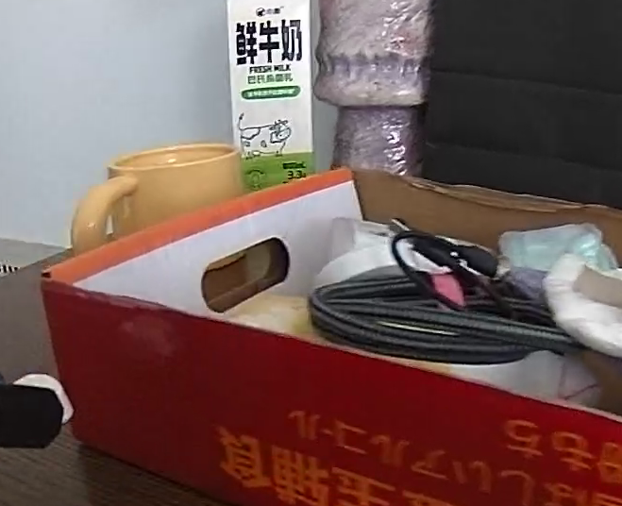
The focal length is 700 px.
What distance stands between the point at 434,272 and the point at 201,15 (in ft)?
2.313

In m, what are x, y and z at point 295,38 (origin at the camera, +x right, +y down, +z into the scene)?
(-0.018, -0.194, 0.611)

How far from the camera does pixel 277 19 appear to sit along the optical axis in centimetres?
60.6

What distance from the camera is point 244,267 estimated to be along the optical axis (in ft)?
1.132

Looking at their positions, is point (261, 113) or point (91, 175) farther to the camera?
point (91, 175)

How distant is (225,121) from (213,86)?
0.161ft

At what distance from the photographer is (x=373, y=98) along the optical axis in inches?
24.27

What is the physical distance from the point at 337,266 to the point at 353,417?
0.273 ft

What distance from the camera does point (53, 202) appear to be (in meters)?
1.138

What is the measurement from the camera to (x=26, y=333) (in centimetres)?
39.2

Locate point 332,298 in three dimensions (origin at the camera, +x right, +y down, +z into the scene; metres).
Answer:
(0.007, 0.015, 0.234)

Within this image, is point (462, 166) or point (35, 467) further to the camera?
point (462, 166)

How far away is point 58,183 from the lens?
43.85 inches

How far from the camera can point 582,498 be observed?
0.148 meters

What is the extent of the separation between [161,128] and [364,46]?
1.380ft

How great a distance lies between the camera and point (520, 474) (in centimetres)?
15.5

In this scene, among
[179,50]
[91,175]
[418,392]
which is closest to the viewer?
[418,392]

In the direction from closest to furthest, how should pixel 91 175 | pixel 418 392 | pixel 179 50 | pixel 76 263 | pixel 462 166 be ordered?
1. pixel 418 392
2. pixel 76 263
3. pixel 462 166
4. pixel 179 50
5. pixel 91 175

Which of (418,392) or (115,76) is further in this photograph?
(115,76)

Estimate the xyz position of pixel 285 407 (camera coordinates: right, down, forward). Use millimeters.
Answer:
(-7, 43, 193)

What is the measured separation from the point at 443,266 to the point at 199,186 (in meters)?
0.234

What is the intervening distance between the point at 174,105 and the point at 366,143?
0.373m

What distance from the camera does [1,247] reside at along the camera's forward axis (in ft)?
4.167
